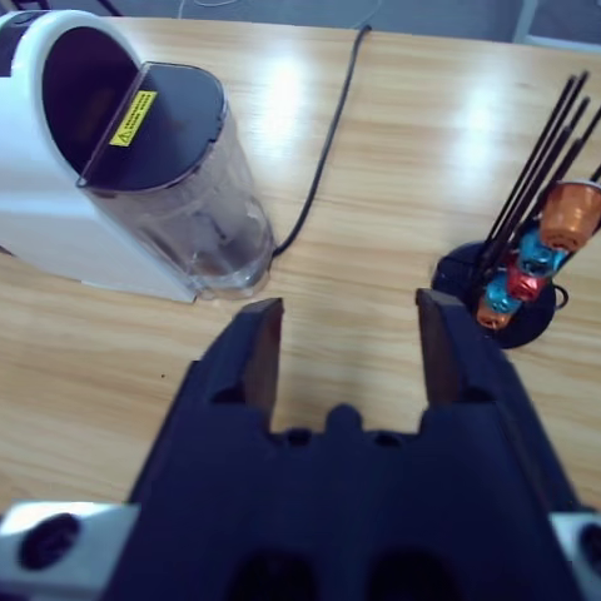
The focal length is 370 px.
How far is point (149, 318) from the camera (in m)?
0.37
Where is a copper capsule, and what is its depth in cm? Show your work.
Pixel: (575, 207)
Opposite edges: (548, 199), (594, 229)
Apparent size = √((594 − 548)² + (229 − 199)²) = 55 px
Actual size ≈ 2.7 cm
Distance from the camera = focal length × actual size ÷ apparent size = 370 × 2.7 ÷ 55 = 18.2 cm
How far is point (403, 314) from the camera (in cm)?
35.2
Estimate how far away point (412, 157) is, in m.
0.42
